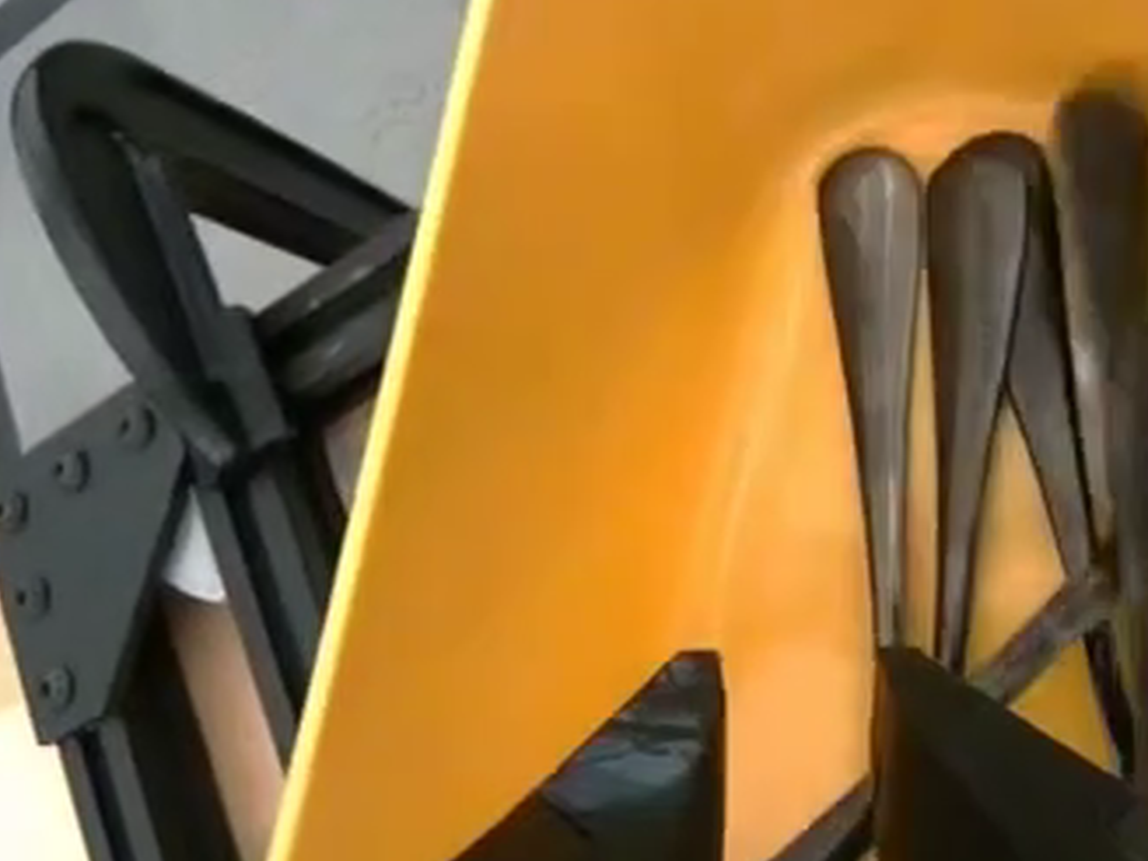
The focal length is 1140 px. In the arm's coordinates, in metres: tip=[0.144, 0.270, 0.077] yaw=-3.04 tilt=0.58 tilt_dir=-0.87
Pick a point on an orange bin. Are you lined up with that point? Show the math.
Orange bin: at (603, 337)
Spot straight below the gripper: (914, 689)
Gap right in the picture ~ -0.037 m
Gap up in the picture ~ 0.052 m
Picture right, in the arm's axes = (cos(yaw), sin(yaw)) = (cos(-3.04), sin(-3.04)) = (-0.995, -0.101)
Picture up, in the arm's axes = (-sin(yaw), cos(yaw)) = (0.101, -0.995)
Move = gap right * picture right + gap up * picture up = -0.037 * (-0.995, -0.101) + 0.052 * (0.101, -0.995) = (0.042, -0.048) m
Target = tip + move = (0.144, 0.270) + (0.042, -0.048) = (0.186, 0.222) m
Distance to move = sqrt(0.042**2 + (-0.048)**2) = 0.064 m
Lined up (within 0.02 m)? 0.064 >= 0.02, so no
